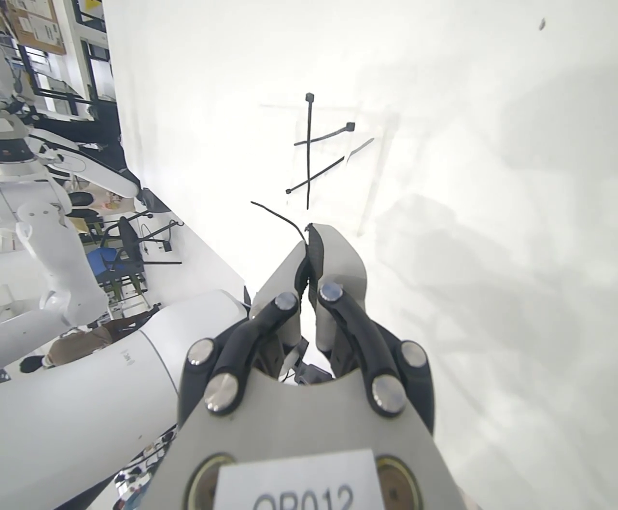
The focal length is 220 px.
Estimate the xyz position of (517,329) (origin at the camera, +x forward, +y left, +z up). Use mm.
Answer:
(124, -112, -52)

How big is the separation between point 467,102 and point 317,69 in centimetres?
11.8

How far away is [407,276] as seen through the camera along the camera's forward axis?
16.2cm

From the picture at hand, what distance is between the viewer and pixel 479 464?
15.2 centimetres

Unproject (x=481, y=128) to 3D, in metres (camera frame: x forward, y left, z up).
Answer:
(0.118, -0.086, 0.061)

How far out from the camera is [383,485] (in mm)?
45

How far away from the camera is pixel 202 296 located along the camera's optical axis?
56.6 cm

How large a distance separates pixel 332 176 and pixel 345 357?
5.77 inches

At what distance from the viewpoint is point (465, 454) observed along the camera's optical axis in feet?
0.513

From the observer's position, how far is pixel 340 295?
0.082 meters

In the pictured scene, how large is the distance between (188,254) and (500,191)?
288.1 centimetres

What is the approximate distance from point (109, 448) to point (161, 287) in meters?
3.630

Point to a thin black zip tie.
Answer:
[279,216]

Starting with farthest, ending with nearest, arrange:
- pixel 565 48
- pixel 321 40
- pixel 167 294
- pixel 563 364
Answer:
1. pixel 167 294
2. pixel 321 40
3. pixel 563 364
4. pixel 565 48

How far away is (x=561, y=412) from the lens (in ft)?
0.394

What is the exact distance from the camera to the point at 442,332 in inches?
5.97

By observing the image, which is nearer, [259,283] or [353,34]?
[353,34]

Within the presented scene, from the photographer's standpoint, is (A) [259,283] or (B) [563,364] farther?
(A) [259,283]

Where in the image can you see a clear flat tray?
(373, 163)
